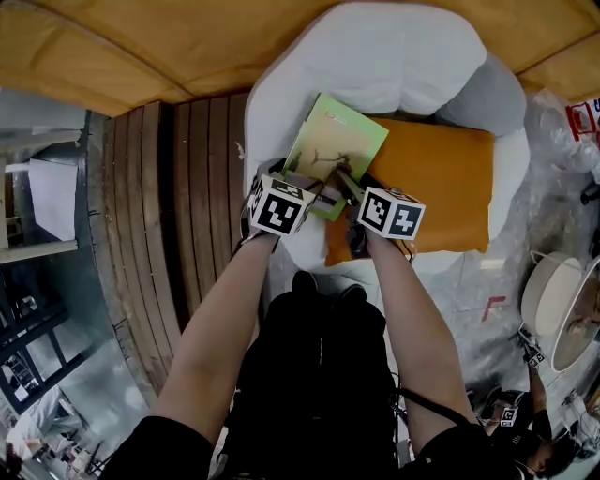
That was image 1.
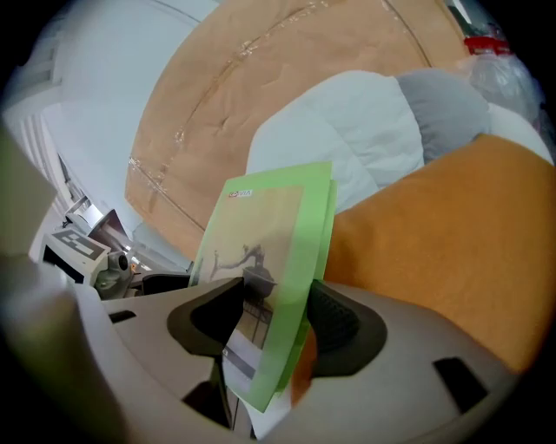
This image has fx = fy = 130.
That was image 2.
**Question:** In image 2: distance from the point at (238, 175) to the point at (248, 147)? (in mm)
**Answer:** 110

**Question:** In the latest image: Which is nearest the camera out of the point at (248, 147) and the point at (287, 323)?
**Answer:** point at (287, 323)

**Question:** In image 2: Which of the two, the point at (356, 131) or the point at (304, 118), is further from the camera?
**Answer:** point at (304, 118)

